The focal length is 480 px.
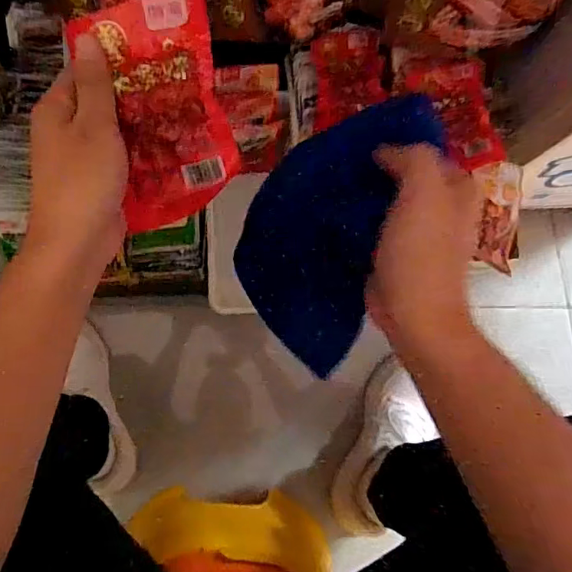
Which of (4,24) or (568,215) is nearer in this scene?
(4,24)

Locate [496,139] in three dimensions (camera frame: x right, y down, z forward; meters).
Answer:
(0.241, -0.174, 0.593)

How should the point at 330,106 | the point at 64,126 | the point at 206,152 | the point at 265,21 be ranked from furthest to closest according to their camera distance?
the point at 330,106 > the point at 265,21 > the point at 206,152 > the point at 64,126

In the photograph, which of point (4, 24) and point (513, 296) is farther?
point (513, 296)

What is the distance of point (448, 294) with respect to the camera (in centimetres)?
27.3

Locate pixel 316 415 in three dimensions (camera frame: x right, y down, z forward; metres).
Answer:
(0.039, 0.191, 0.770)

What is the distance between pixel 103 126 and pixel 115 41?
0.057 metres

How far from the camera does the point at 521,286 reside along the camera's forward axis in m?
0.876

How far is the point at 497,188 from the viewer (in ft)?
1.981

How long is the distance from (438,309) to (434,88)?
1.323 ft

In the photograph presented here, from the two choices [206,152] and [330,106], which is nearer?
[206,152]

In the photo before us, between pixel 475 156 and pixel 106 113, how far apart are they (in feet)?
1.532

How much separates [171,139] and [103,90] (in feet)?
0.163

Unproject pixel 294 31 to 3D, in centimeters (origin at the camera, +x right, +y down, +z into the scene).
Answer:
(1.0, -29.1, 52.5)

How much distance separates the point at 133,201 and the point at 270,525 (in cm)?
47.5

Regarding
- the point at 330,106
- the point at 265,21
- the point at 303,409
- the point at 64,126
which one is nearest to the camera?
the point at 64,126

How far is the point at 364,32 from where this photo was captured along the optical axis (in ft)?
1.961

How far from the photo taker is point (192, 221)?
0.551 meters

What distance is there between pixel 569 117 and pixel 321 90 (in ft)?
0.884

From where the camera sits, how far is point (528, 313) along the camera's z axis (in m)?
0.861

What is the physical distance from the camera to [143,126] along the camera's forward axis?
0.274m

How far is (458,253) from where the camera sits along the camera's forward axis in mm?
268

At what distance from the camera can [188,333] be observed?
76.6cm
